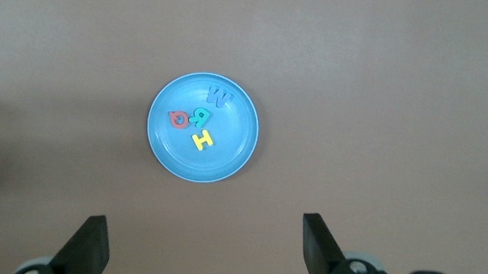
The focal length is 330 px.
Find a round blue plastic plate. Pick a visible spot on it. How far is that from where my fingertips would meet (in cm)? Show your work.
Where the fingertips would meet: at (206, 218), depth: about 16.4 cm
Round blue plastic plate: at (202, 117), depth: about 60.5 cm
Ahead = object depth - fingertip depth = 60.5 - 16.4 = 44.1 cm
Right of the fingertips: about -3.5 cm
Down from the fingertips: about -2.4 cm
Straight-line distance = sqrt(ahead^2 + right^2 + down^2) = sqrt(44.1^2 + (-3.5)^2 + (-2.4)^2) = 44.3 cm
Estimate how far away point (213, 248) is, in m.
0.630
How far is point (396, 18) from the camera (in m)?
0.591
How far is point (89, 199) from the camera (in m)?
0.629
